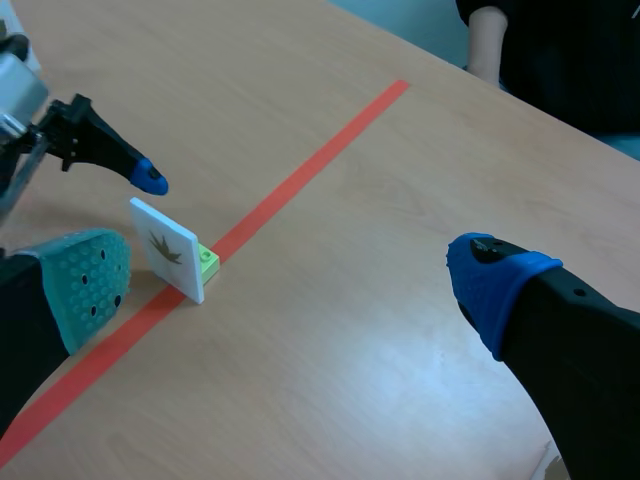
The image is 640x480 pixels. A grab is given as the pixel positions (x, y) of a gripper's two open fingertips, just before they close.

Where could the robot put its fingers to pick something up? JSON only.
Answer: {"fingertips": [[142, 265], [192, 221]]}

